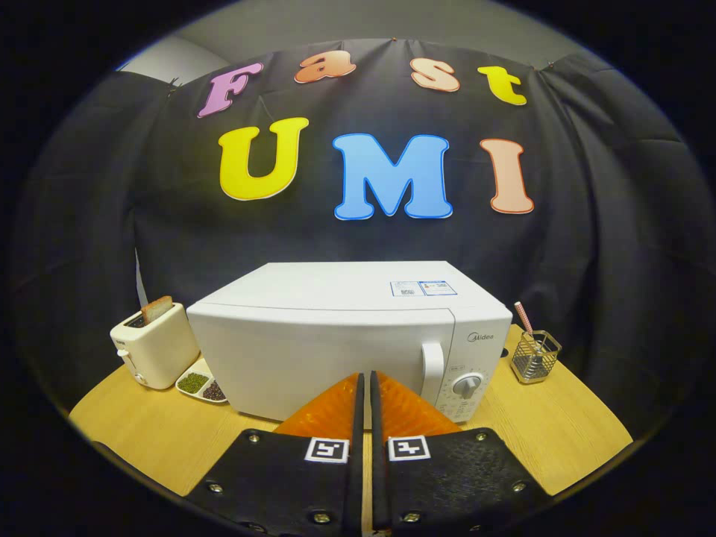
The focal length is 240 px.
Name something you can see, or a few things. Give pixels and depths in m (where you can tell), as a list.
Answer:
- white microwave (332, 344): 0.241 m
- dial panel (467, 385): 0.247 m
- wooden table (138, 440)
- wire mesh cup (535, 356)
- cream toaster (154, 344)

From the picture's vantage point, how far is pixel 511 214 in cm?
64.3

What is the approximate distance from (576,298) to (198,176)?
1345 millimetres

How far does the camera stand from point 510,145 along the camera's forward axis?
0.583 meters

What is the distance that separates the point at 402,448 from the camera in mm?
61

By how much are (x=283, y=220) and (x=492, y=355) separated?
67.0cm

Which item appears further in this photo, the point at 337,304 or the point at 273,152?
the point at 273,152

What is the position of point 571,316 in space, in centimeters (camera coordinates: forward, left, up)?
(54.0, -67.9, -16.7)

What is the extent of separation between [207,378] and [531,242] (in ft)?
3.254

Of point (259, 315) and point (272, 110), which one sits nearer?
point (259, 315)

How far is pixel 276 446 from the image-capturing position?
2.35 inches

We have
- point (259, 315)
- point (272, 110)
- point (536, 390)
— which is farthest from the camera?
point (272, 110)

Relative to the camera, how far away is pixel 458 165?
2.073 ft

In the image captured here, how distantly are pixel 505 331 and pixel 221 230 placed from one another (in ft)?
2.676

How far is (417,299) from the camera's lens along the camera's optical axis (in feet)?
0.922

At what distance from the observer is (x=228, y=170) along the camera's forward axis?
2.220 feet

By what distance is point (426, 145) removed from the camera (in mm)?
627

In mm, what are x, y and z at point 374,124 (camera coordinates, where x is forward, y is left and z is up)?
(628, -45, 508)
